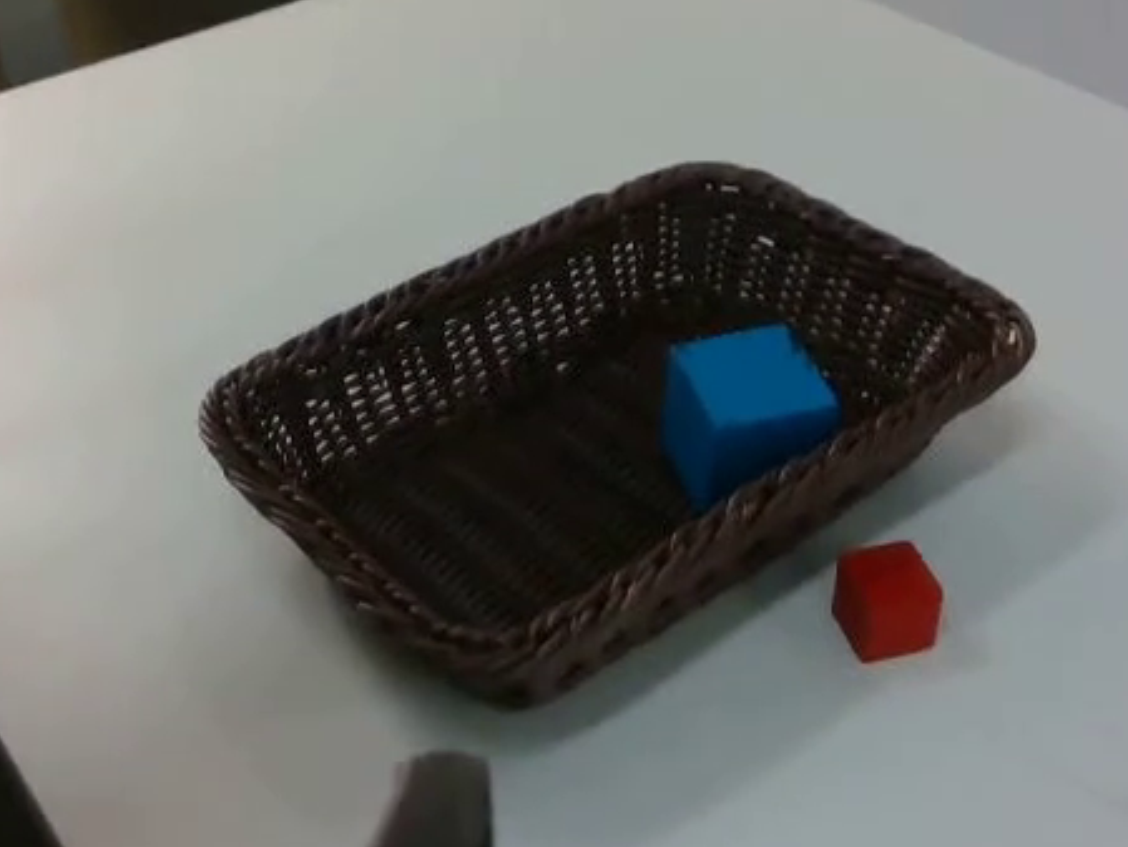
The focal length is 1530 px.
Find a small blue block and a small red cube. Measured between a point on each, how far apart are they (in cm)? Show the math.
Small blue block: at (749, 405), depth: about 56.8 cm
Small red cube: at (888, 594), depth: about 53.8 cm
Offset across the image: about 7.9 cm
Depth offset = 56.8 - 53.8 = 3.0 cm
Straight-line distance = sqrt(offset across the image^2 + depth offset^2) = sqrt(7.9^2 + 3.0^2) = 8.5 cm
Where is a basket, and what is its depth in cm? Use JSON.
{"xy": [453, 443], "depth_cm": 64.3}
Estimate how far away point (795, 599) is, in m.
0.577
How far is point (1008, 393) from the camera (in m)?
0.667
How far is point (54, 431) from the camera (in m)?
0.676
